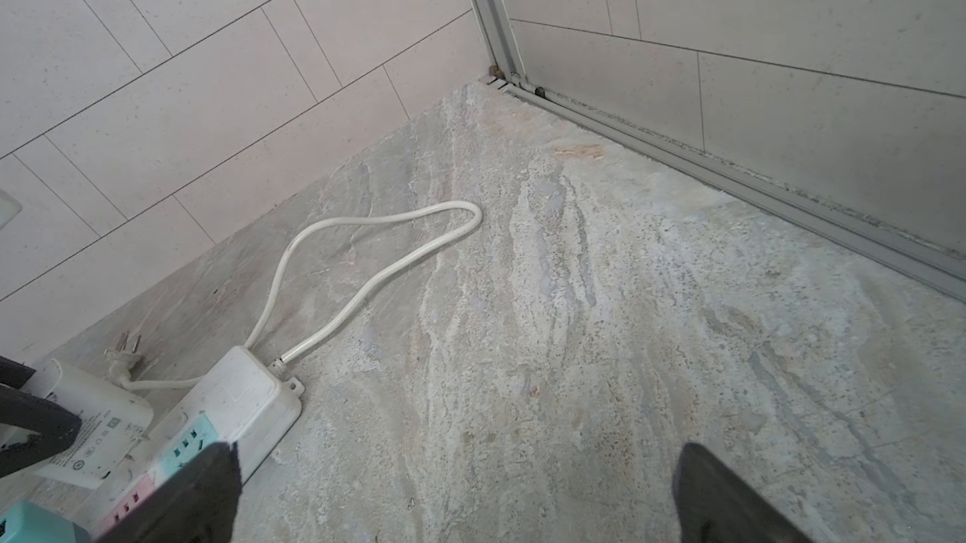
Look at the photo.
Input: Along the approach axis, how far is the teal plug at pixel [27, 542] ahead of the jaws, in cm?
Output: Approximately 7 cm
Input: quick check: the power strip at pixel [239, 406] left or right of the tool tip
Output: Left
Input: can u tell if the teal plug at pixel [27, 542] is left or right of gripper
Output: Left
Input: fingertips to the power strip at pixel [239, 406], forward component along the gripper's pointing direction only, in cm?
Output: Approximately 15 cm
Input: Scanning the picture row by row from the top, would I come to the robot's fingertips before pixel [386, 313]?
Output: No
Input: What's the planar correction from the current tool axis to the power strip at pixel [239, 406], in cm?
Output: 14 cm left and 16 cm down
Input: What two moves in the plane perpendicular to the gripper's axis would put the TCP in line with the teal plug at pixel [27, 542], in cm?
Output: 22 cm left and 16 cm down
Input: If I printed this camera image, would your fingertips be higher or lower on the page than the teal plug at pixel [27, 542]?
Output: Higher
